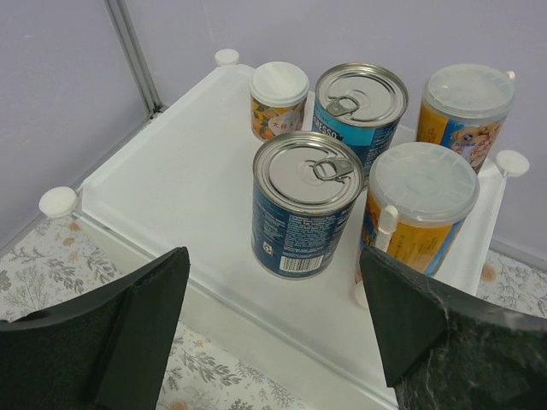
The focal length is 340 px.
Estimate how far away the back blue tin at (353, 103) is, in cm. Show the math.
Physical span ≈ 8.8 cm
Edges: (319, 77), (393, 133)
Apparent span = √((393 - 319)² + (133 - 77)²) = 93 px
Depth = focal length × physical span / apparent span = 340 × 8.8 / 93 = 32.2 cm
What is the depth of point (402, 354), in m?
0.099
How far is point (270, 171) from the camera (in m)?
0.256
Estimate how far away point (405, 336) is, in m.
0.096
